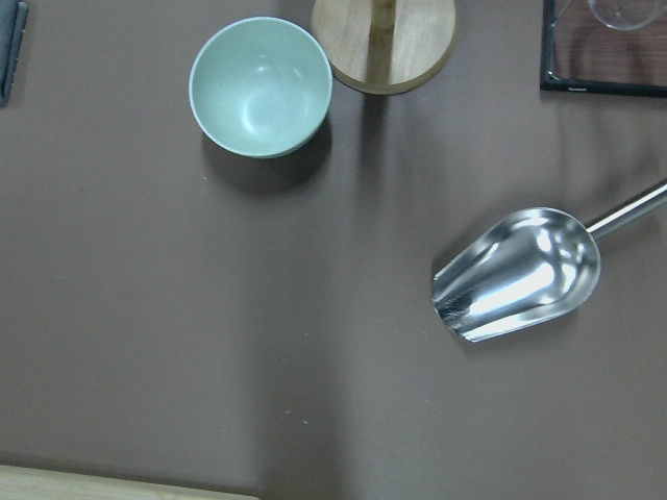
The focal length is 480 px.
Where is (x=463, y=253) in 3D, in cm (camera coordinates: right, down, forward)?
(11.9, 0.5, 44.5)

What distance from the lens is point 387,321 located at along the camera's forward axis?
0.468 m

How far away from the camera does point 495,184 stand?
1.558 ft

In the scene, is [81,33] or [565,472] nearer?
[565,472]

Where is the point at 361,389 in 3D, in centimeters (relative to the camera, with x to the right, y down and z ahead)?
(2.5, 13.5, 46.3)

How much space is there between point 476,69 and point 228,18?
0.878 feet

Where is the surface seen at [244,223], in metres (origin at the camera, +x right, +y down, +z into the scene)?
(-0.092, -0.025, 0.490)

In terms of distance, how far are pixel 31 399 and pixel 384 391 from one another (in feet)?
1.165

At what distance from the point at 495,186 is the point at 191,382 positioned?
357mm

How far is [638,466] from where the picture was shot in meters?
0.437

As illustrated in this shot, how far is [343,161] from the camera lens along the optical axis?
1.605ft

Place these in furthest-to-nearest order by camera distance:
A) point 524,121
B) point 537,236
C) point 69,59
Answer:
1. point 69,59
2. point 524,121
3. point 537,236

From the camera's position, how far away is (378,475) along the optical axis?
0.453 metres

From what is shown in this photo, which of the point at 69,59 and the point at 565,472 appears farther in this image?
the point at 69,59

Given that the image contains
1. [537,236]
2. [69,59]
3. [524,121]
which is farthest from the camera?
[69,59]

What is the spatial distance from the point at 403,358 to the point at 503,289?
0.114 metres

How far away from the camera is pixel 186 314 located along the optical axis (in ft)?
1.587

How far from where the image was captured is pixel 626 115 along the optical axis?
18.63 inches

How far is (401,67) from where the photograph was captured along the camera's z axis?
486mm

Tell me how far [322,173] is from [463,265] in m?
0.166

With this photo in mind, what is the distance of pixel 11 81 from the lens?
1.727 ft

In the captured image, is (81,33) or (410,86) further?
(81,33)

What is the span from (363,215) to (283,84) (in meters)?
0.156
